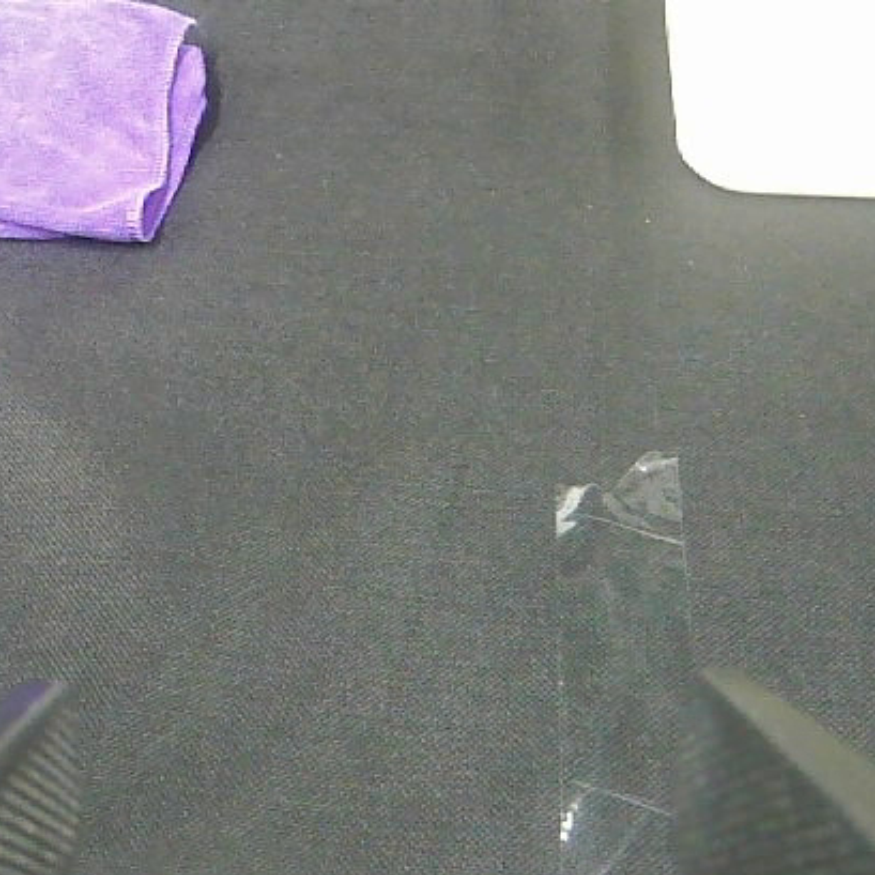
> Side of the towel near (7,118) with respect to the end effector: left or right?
Left.
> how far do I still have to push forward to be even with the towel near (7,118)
16.1in along the approach axis.
